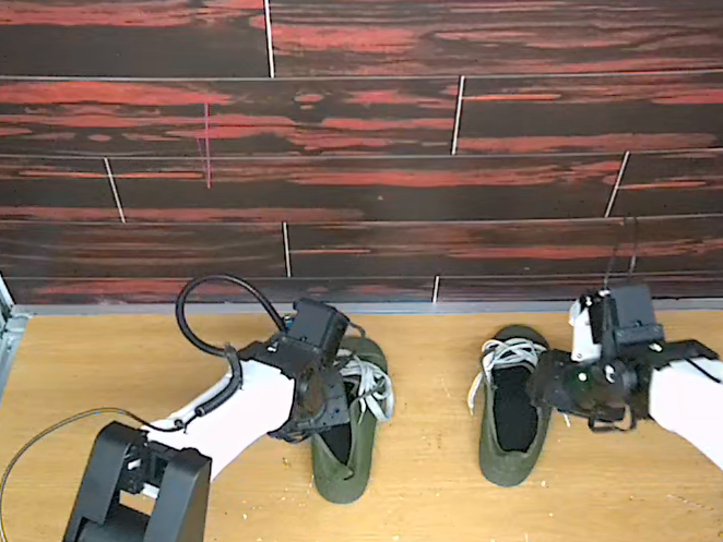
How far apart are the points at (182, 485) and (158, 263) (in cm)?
66.1
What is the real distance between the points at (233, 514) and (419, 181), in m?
0.493
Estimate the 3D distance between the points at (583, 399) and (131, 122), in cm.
64.0
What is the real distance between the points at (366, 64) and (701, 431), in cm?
56.6
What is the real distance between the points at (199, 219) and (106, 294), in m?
0.233
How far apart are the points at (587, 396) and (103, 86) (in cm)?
67.0
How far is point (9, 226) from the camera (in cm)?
113.2
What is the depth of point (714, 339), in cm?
118.6
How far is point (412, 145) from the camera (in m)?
1.018
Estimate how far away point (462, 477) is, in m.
1.034
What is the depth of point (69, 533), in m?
0.613
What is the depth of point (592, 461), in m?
1.045
